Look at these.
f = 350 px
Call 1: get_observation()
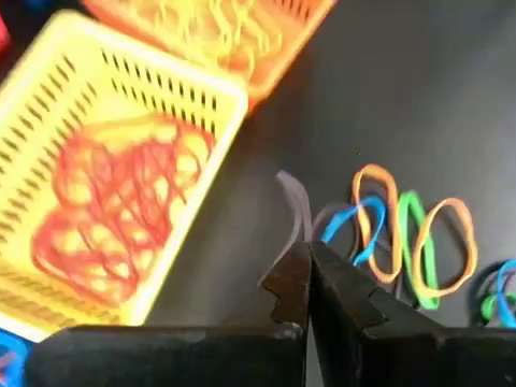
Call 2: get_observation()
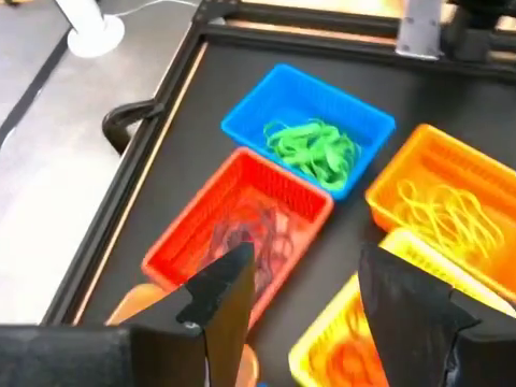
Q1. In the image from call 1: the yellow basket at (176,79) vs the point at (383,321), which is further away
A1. yellow basket at (176,79)

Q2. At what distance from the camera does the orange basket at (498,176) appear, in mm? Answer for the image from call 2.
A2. 327

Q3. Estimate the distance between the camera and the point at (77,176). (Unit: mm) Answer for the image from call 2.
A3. 1434

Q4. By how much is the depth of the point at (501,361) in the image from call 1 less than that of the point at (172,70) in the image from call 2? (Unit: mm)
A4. 450

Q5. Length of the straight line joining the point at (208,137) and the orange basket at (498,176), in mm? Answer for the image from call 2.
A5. 327

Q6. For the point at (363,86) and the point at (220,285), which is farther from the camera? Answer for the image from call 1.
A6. point at (363,86)

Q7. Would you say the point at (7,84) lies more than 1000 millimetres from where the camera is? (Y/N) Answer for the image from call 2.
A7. Y

